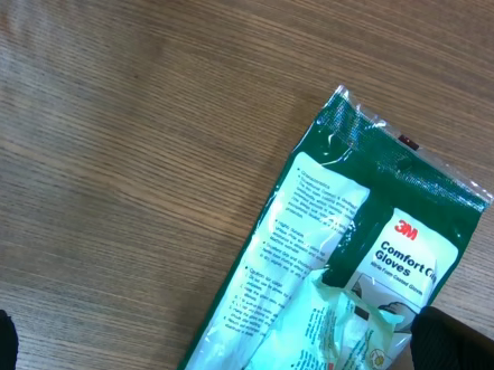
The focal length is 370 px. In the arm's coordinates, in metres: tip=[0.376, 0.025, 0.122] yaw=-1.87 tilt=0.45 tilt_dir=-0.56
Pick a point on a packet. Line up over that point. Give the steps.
Packet: at (370, 216)
Where the gripper would land: (194, 250)
Error right in the picture ≈ 0.109 m
Error up in the picture ≈ 0.022 m
Picture right, in the arm's axes = (cos(yaw), sin(yaw)) = (cos(-1.87), sin(-1.87)) = (-0.295, -0.956)
Picture up, in the arm's axes = (-sin(yaw), cos(yaw)) = (0.956, -0.295)
Move = error right * picture right + error up * picture up = 0.109 * (-0.295, -0.956) + 0.022 * (0.956, -0.295) = (-0.011, -0.111) m
Target = tip + move = (0.376, 0.025) + (-0.011, -0.111) = (0.365, -0.086) m
Distance to move = sqrt((-0.011)^2 + (-0.111)^2) = 0.112 m
Lined up before the move (within 0.02 m)? 0.112 >= 0.02, so no
